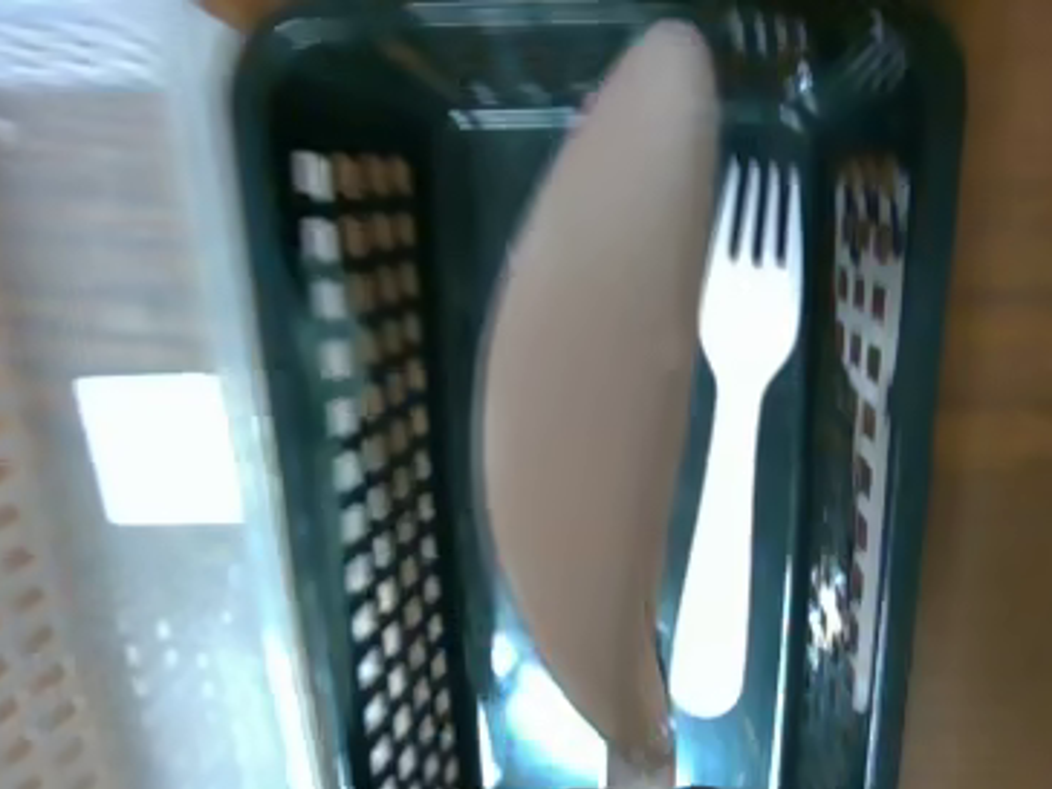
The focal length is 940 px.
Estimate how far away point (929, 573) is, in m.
0.280
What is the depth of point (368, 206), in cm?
21.1
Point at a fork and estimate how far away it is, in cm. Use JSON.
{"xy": [726, 377], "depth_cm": 25.5}
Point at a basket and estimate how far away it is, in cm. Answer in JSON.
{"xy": [906, 434], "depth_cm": 17.9}
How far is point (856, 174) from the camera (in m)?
0.201
